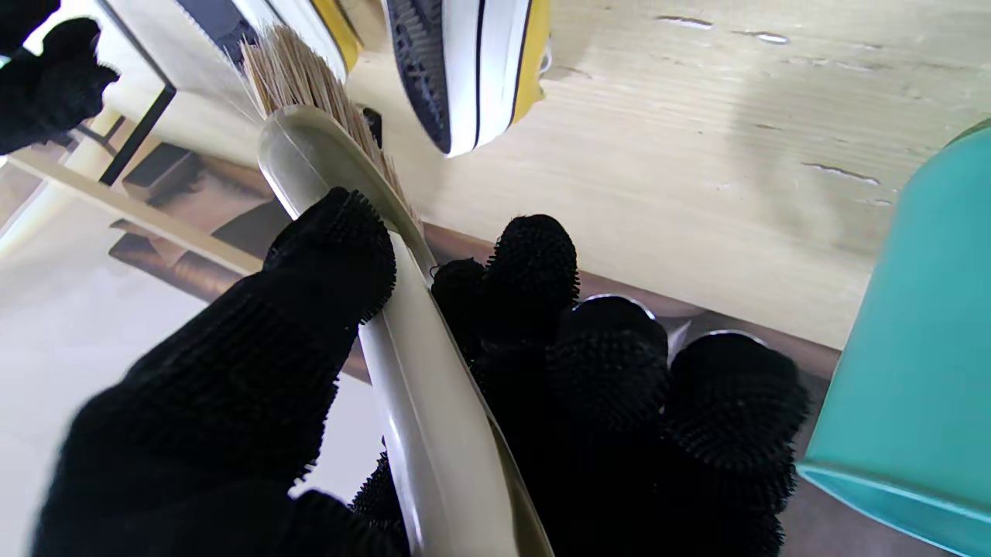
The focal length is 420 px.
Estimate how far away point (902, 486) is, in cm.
12.1
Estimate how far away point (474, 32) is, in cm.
14.2
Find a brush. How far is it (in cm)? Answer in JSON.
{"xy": [469, 515], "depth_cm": 7.4}
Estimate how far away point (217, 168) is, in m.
0.70
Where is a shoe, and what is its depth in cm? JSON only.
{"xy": [469, 43], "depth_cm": 14.5}
